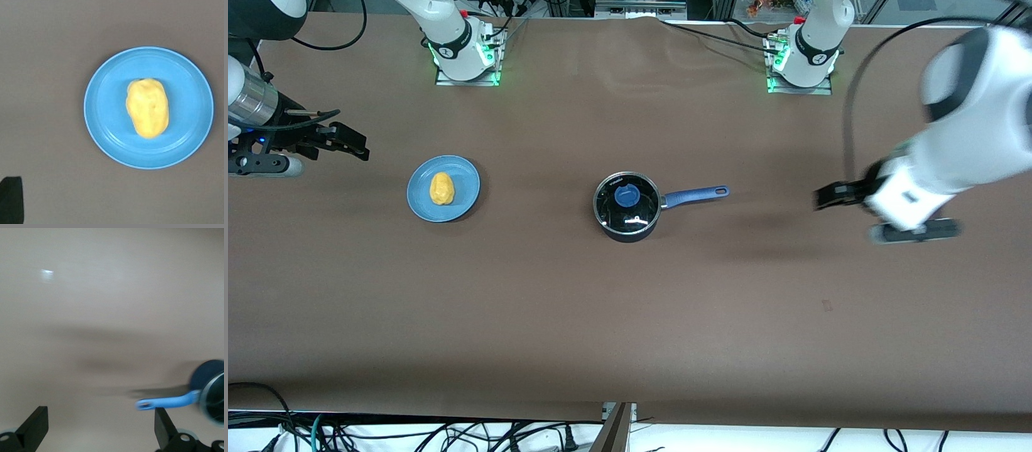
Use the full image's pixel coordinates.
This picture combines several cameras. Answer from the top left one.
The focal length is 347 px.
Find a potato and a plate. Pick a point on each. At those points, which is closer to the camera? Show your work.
Potato: pixel (148, 108), depth ≈ 49.3 cm
Plate: pixel (104, 114), depth ≈ 54.5 cm
Comparison: 49.3 < 54.5
Closer to the camera: potato
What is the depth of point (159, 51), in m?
0.522
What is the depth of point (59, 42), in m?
0.529
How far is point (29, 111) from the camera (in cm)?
55.6
